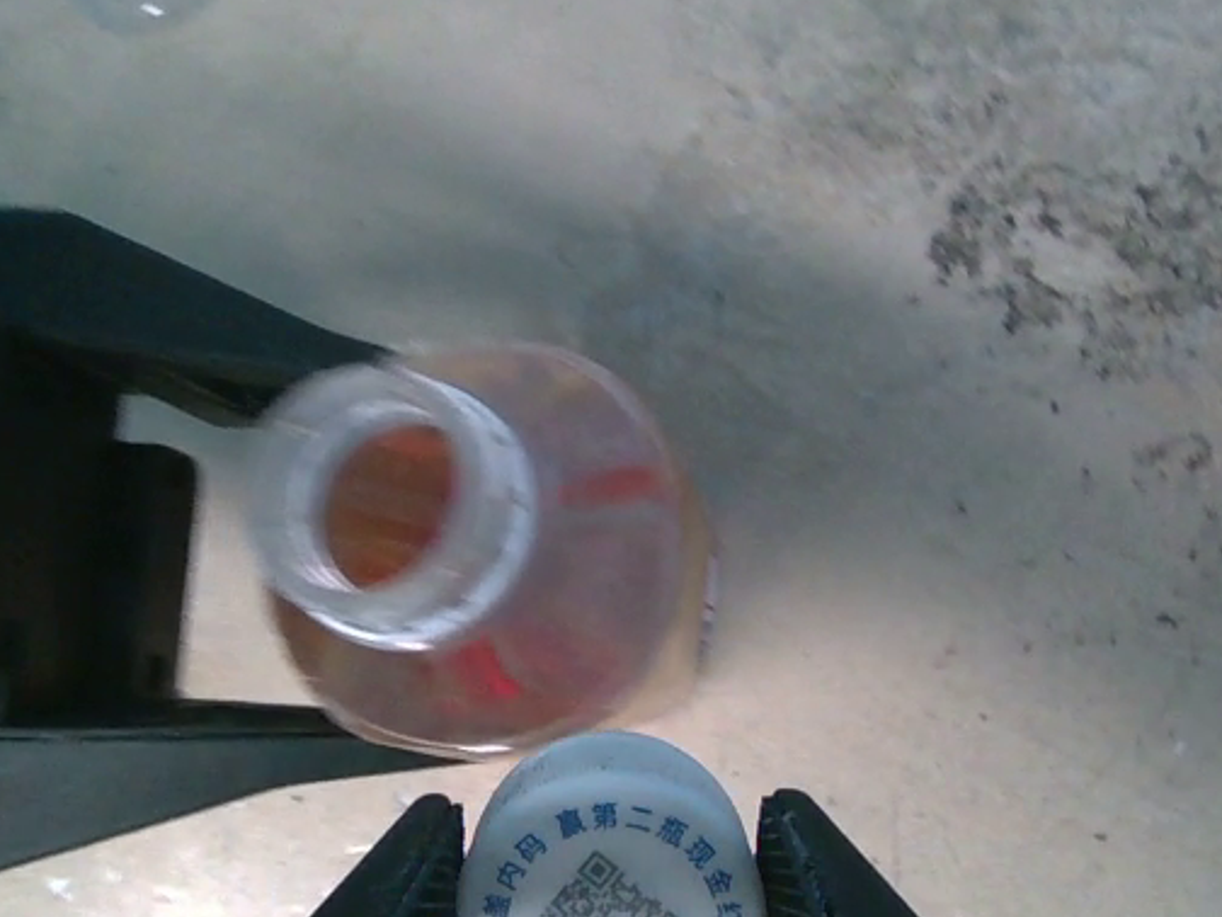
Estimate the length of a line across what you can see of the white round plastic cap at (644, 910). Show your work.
Actual size ~ 2.9 cm
Endpoints: (457, 910), (764, 910)
Size in the image = 764 - 457 = 307 px
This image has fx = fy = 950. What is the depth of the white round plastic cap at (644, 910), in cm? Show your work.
Distance from the camera = focal length * actual size / size in the image = 950 * 2.9 / 307 = 9.0 cm
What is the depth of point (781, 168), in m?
0.301
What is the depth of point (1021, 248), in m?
0.286
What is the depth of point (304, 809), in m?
0.273
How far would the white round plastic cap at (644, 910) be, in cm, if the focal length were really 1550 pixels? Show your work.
Distance from the camera = focal length * actual size / size in the image = 1550 * 2.9 / 307 = 14.6 cm
